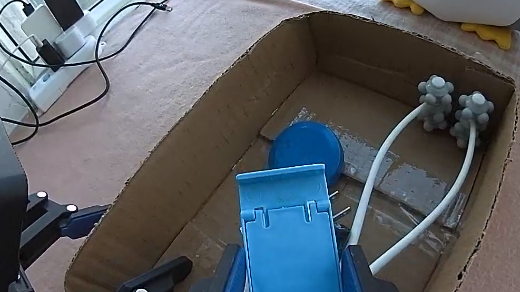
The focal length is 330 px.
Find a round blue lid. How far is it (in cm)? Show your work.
Location: (304, 143)
Edge pixels: (274, 140), (344, 159)
Apparent size = √((344 − 274)² + (159 − 140)²) = 73 px
Physical size ≈ 4.9 cm
Distance from the camera = focal length × physical size / apparent size = 330 × 4.9 / 73 = 22.2 cm
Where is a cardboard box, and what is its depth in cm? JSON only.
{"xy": [350, 74], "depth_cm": 25.0}
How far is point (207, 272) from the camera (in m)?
0.197
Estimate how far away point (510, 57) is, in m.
0.251
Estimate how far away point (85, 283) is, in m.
0.160
